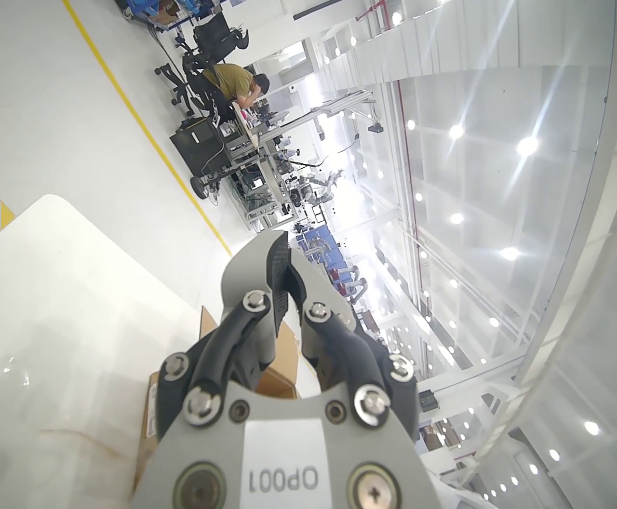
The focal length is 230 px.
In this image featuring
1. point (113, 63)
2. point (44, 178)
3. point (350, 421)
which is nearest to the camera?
point (350, 421)

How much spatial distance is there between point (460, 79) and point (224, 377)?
5.401 metres

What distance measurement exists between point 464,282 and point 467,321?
1.378m

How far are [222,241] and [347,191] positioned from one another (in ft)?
17.910

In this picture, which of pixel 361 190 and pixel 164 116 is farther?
pixel 361 190

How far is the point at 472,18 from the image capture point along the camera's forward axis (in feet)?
7.458

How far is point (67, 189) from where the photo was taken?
3.741ft

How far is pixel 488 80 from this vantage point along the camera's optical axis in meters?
3.165

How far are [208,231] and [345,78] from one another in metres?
5.588

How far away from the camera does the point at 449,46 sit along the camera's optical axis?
2745mm

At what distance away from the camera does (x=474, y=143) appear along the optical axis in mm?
3960

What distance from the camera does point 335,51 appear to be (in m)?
6.035

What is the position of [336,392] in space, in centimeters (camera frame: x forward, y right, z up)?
(7.5, 1.4, -4.7)

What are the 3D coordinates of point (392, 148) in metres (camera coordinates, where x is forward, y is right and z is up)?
(5.842, 2.557, 2.621)

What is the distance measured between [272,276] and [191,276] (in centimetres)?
204.1

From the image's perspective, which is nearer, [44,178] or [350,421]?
[350,421]

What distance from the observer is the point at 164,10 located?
2796 mm

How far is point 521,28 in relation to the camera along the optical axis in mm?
1870

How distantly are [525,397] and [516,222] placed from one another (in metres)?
3.829

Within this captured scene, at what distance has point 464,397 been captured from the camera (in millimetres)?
5019

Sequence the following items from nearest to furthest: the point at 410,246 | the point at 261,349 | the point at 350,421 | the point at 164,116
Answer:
the point at 350,421
the point at 261,349
the point at 164,116
the point at 410,246

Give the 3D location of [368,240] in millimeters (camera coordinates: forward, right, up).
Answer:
(7594, 2498, 330)

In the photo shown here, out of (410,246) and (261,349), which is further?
(410,246)
